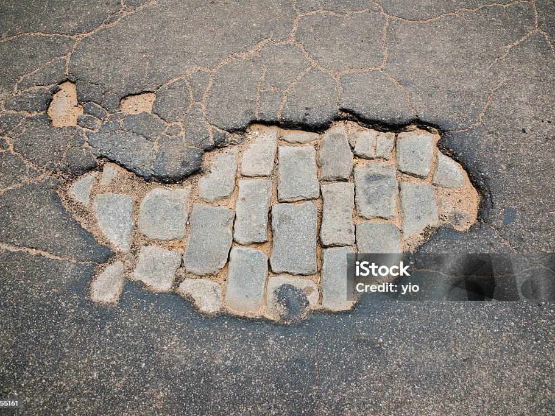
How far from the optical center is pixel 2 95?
10.4 feet

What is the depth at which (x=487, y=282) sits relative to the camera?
2.58m

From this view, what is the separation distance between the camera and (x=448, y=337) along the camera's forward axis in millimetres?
2462

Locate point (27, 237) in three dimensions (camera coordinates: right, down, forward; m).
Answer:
(-1.63, 0.20, 2.73)

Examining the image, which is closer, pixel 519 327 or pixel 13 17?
pixel 519 327

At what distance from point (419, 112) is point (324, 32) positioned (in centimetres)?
107

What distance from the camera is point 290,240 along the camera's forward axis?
273 centimetres

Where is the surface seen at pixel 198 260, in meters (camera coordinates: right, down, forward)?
(-0.51, 0.34, 2.69)

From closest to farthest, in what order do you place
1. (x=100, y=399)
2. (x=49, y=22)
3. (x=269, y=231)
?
(x=100, y=399) → (x=269, y=231) → (x=49, y=22)

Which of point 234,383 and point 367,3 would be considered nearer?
point 234,383

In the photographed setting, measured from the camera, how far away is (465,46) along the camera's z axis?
334 centimetres

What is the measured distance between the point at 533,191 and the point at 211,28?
2796mm

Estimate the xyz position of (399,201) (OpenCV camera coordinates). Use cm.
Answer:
(85, -5, 284)

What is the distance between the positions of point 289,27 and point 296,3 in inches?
11.7

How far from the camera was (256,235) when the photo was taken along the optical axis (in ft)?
9.01

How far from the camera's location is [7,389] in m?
2.37

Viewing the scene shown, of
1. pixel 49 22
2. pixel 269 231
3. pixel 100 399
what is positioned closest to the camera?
pixel 100 399

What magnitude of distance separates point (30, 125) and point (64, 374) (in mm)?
1802

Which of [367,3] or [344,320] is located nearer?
[344,320]

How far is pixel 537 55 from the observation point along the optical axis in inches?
129

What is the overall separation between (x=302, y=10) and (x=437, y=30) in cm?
115

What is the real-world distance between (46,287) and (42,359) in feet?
1.40

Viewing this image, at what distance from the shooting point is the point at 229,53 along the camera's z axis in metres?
3.34
